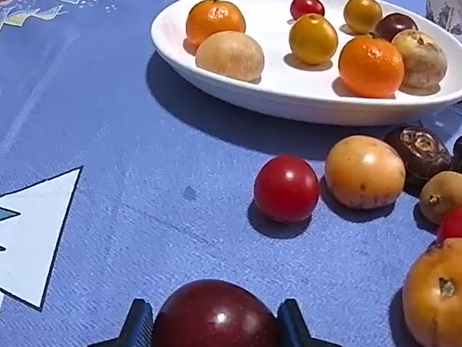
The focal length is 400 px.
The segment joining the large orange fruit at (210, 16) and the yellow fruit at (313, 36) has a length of 3 inches.
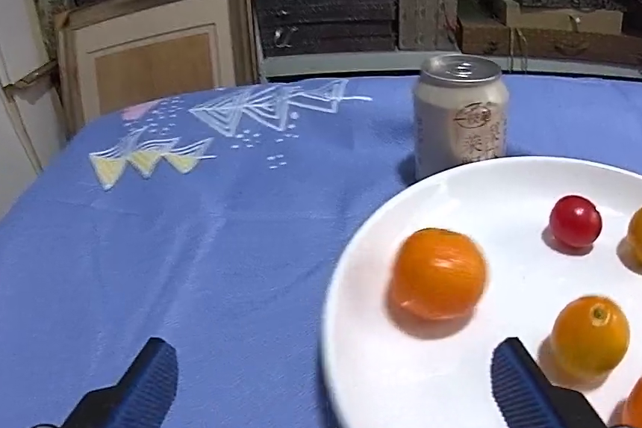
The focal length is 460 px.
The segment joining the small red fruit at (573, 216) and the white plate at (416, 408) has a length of 6 inches.
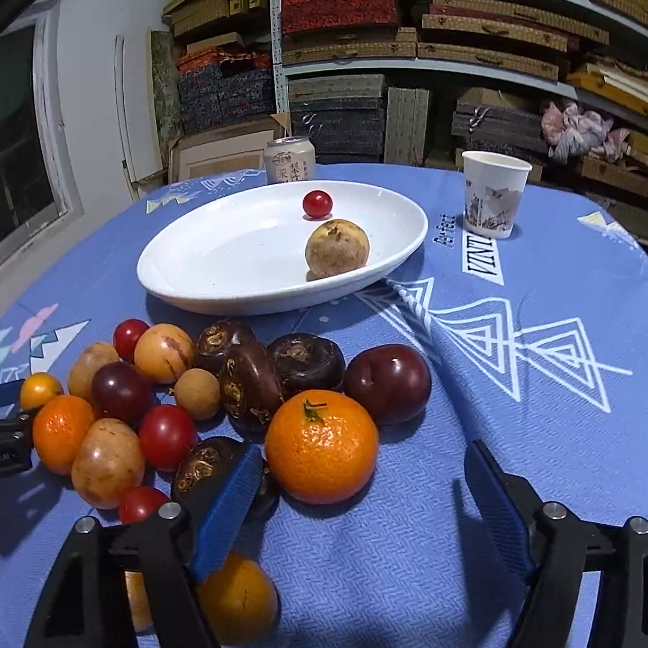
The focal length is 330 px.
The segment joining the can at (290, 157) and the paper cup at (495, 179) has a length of 9 inches.
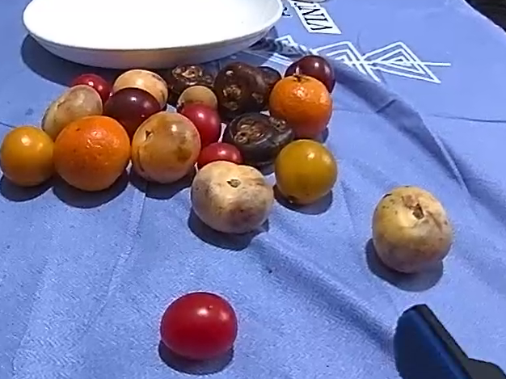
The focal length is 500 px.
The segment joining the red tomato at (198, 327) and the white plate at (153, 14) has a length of 16 inches.
